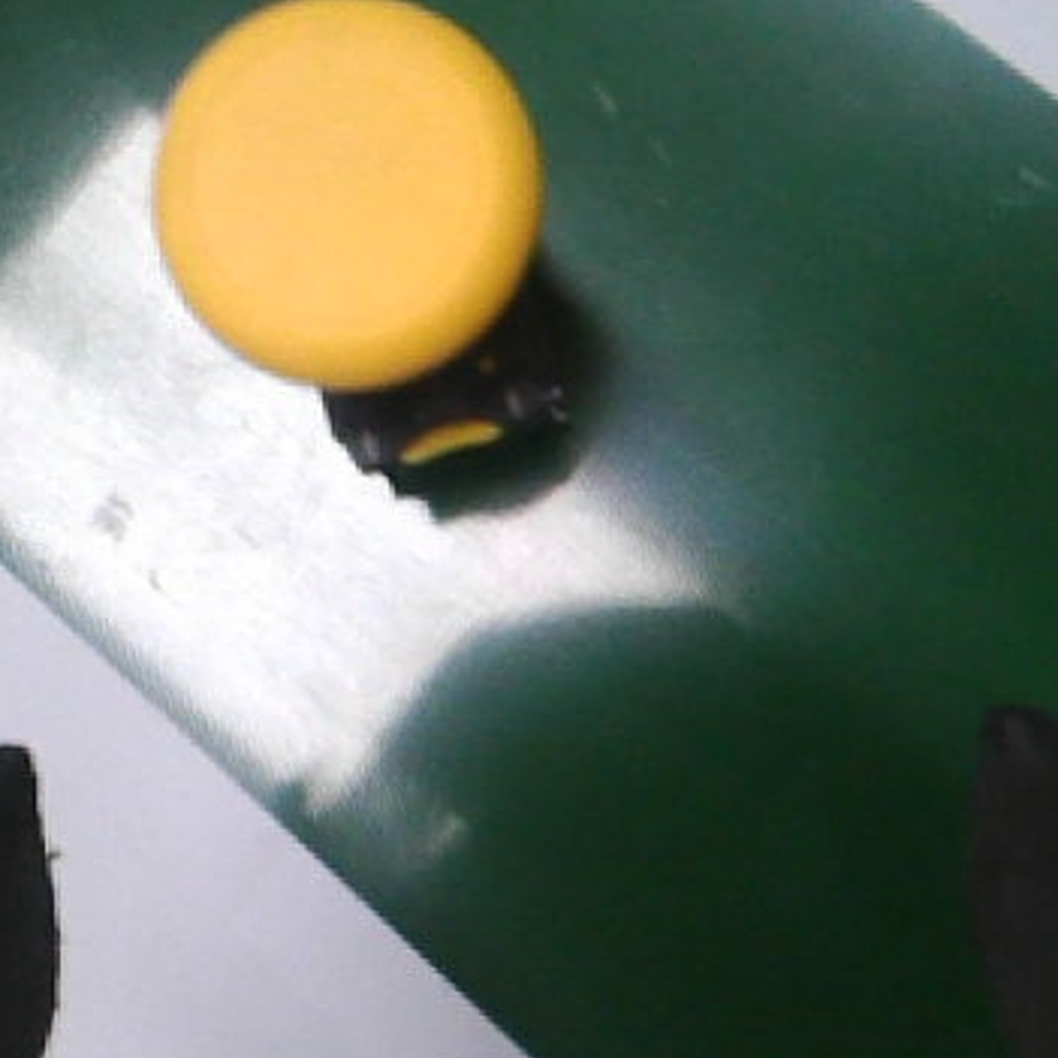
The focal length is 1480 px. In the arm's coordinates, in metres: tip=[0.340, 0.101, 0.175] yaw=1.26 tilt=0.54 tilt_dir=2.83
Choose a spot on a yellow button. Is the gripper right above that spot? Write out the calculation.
Yellow button: at (354, 170)
Going straight down, the gripper lands at: (527, 791)
Gap right in the picture ≈ -0.016 m
Gap up in the picture ≈ 0.063 m
Picture right, in the arm's axes = (cos(yaw), sin(yaw)) = (cos(1.26), sin(1.26)) = (0.306, 0.952)
Picture up, in the arm's axes = (-sin(yaw), cos(yaw)) = (-0.952, 0.306)
Move = gap right · picture right + gap up · picture up = -0.016 · (0.306, 0.952) + 0.063 · (-0.952, 0.306) = (-0.065, 0.004) m
New position = tip + move = (0.340, 0.101) + (-0.065, 0.004) = (0.275, 0.105) m
Distance to move = √((-0.065)² + 0.004²) = 0.065 m
Lined up (within 0.02 m)? 0.065 ≥ 0.02, so no
